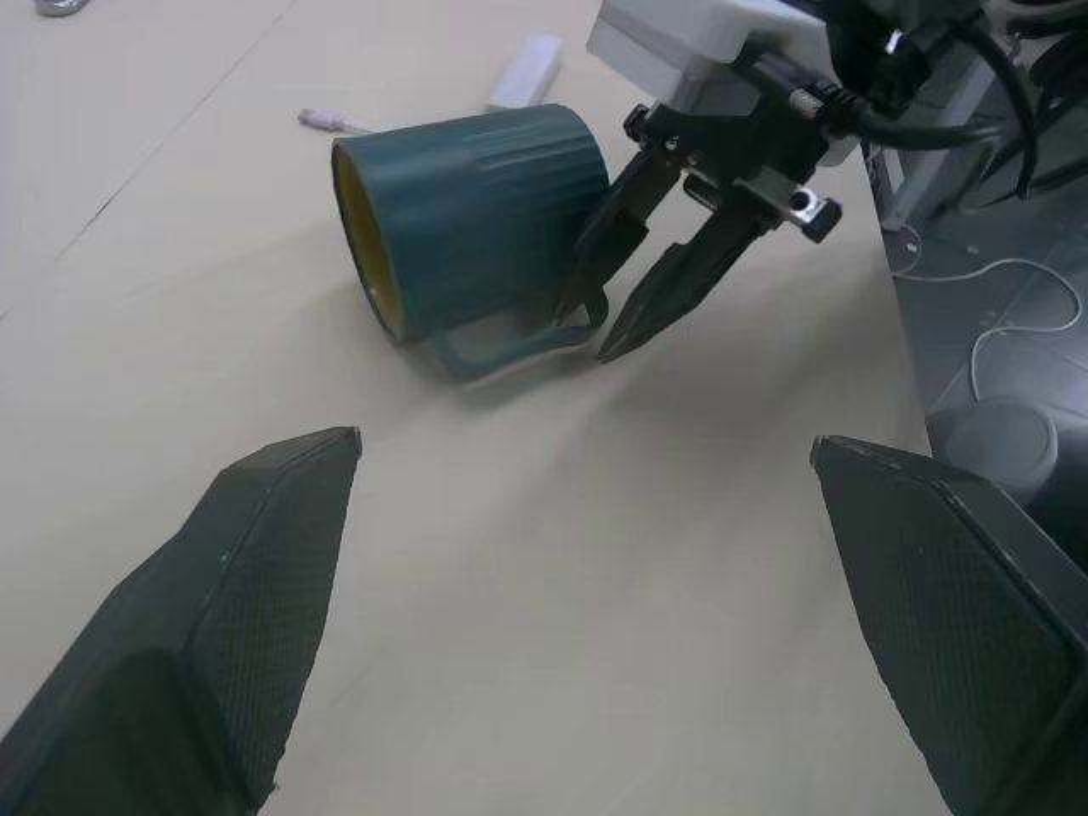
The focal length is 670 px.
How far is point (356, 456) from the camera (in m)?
0.100
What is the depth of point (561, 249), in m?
0.272
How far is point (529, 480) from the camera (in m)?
0.265
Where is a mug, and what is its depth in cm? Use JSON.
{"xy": [463, 211], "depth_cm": 24.8}
